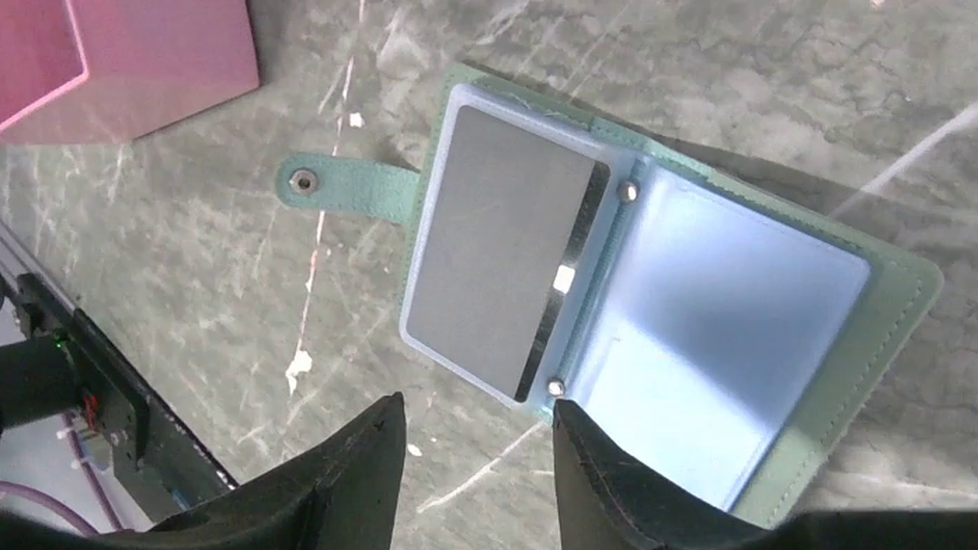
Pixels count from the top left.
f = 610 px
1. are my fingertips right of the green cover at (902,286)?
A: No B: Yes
A: No
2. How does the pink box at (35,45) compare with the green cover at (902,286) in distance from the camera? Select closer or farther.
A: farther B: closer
A: farther
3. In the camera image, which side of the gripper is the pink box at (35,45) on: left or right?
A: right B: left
B: left
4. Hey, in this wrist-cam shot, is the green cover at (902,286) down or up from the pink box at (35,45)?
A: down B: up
A: down
